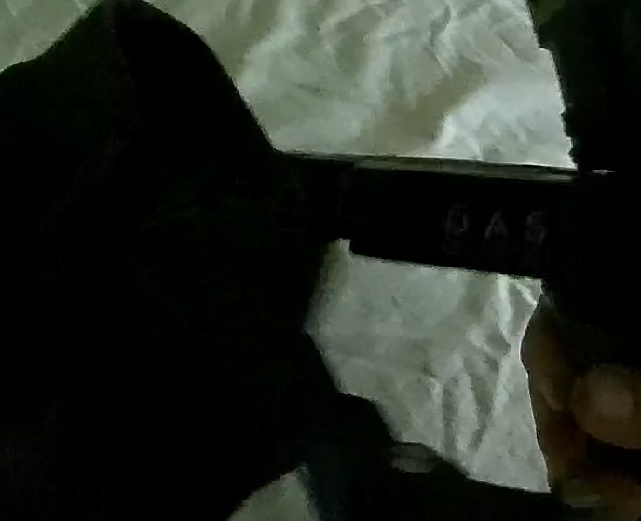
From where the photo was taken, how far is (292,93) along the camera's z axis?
301 mm

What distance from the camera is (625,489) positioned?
5.30 inches

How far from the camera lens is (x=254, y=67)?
0.962 feet

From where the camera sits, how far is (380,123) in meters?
0.324

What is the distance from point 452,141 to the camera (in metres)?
0.348

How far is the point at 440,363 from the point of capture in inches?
9.30

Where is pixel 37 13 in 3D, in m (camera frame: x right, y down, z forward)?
(-0.140, -0.126, 0.246)

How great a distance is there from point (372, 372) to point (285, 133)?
13.1 centimetres

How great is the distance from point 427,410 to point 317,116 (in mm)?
164

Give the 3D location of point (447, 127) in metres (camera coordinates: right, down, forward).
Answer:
(0.082, -0.080, 0.350)

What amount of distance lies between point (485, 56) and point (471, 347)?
252mm

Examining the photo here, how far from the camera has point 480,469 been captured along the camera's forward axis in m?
0.230

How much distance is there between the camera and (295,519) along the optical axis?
0.210 m

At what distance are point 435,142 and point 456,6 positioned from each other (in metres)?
0.152

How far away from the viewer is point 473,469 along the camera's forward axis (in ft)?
0.750

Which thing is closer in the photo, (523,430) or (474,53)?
(523,430)

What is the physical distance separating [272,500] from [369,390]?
0.186ft

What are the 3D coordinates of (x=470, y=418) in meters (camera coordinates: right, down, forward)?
(0.066, 0.067, 0.234)

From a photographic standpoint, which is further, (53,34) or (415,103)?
(415,103)

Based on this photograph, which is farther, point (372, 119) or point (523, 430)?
point (372, 119)

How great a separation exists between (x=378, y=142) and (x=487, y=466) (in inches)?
7.12
